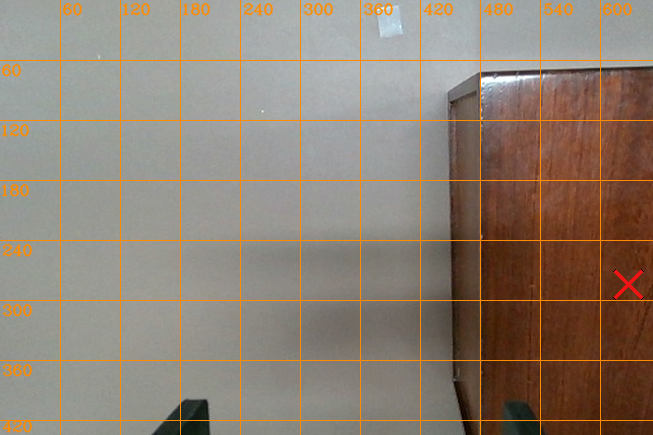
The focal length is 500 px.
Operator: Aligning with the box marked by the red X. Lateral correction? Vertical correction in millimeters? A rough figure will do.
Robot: 184 millimeters right, then 2 millimeters up.
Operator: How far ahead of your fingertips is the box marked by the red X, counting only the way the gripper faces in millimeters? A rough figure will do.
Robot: About 196 millimeters.
